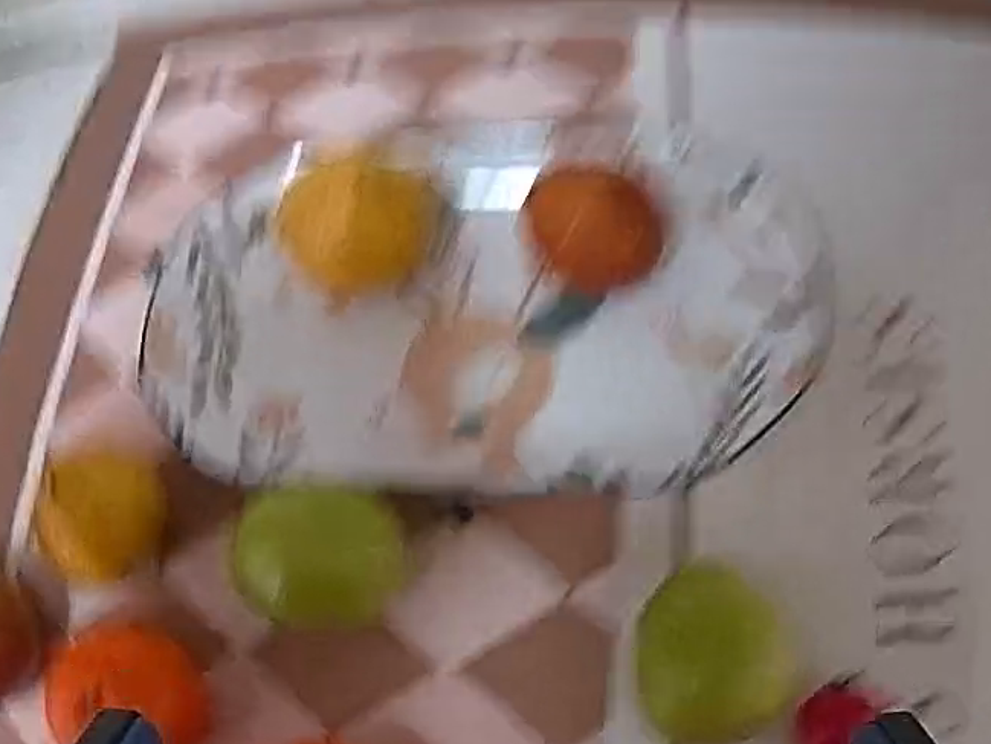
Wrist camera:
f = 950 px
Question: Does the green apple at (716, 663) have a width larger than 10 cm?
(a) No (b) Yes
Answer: (a) No

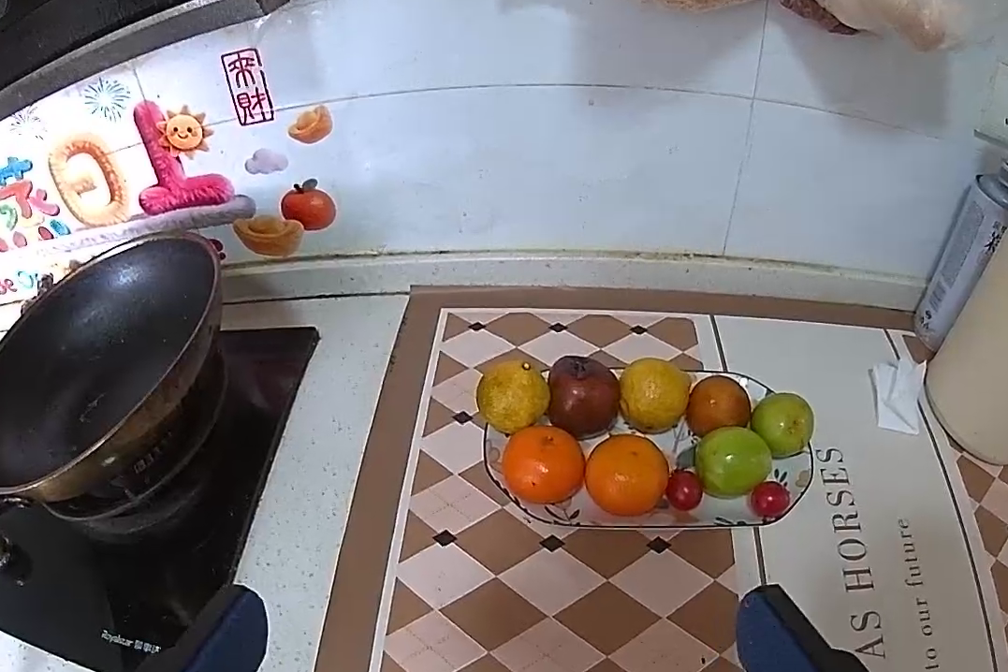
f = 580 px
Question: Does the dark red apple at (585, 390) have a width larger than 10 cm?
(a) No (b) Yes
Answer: (a) No

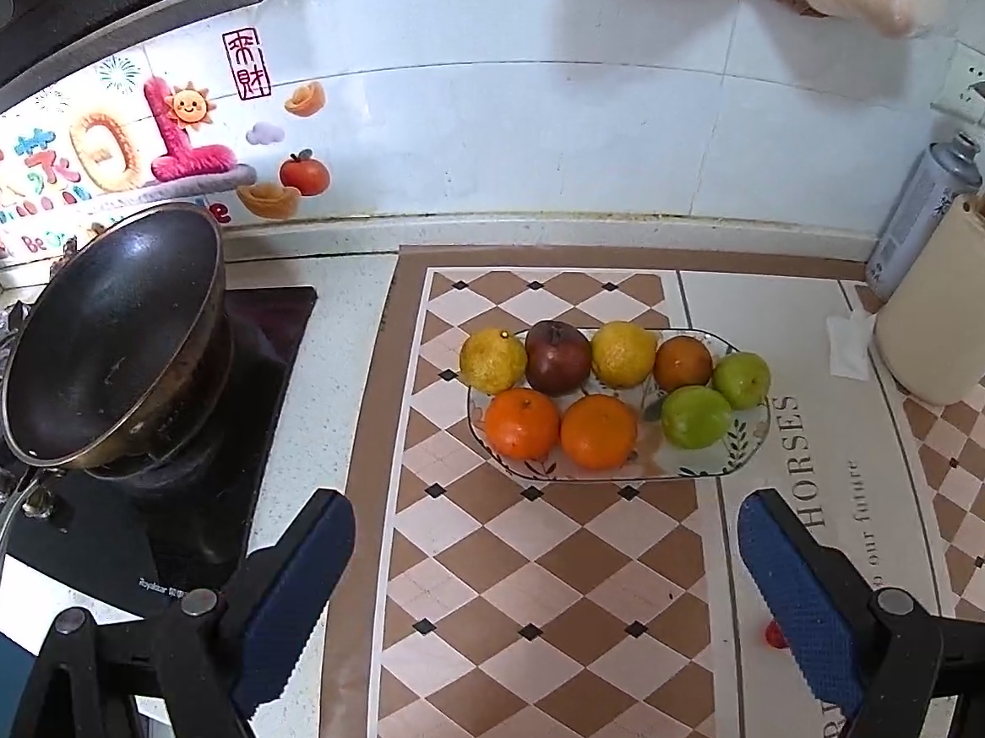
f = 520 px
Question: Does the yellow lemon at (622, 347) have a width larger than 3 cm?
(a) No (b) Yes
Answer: (b) Yes

